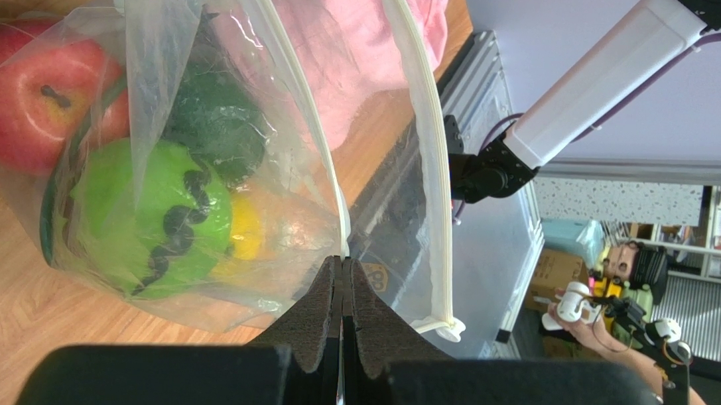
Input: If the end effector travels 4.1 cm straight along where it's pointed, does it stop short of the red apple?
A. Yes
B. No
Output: A
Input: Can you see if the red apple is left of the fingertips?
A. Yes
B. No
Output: A
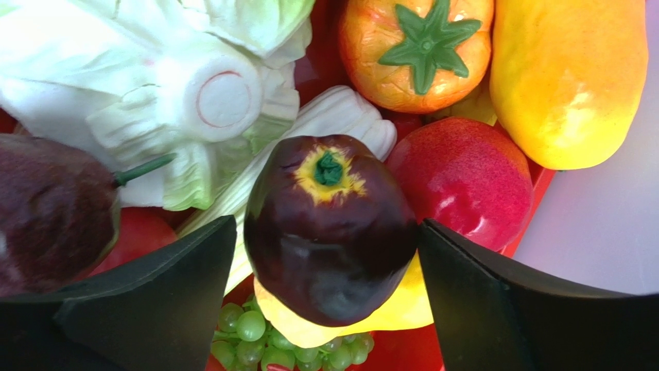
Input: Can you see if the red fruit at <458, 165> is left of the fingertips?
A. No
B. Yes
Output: A
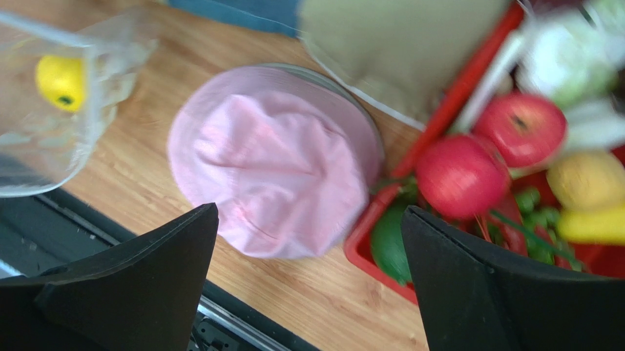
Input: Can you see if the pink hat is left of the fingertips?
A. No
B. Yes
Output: B
